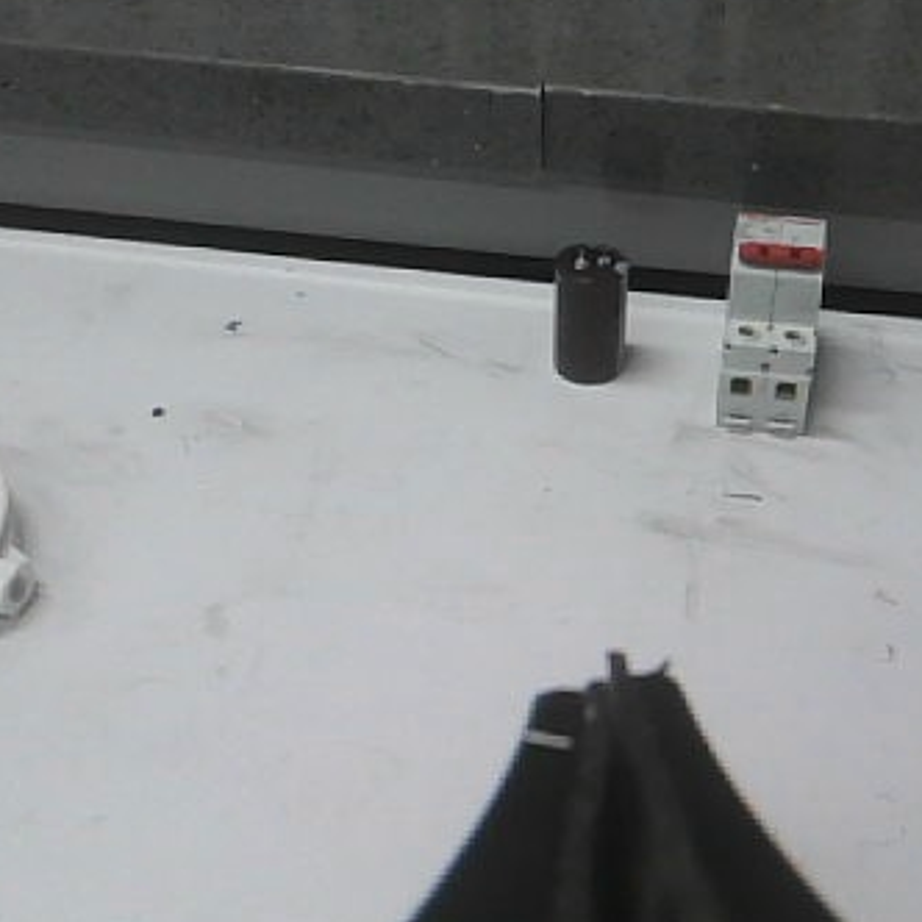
The breaker is approximately 3.4 cm in width.
The object referred to as the breaker is roughly 8.3 cm long.
Along the camera's viewing axis, the breaker is 50.9 cm out.
The camera is separated from the black cylinder by 53.4 cm.
The segment joining the breaker @ [778, 251] and the black cylinder @ [587, 273] has a length of 7.6 cm.
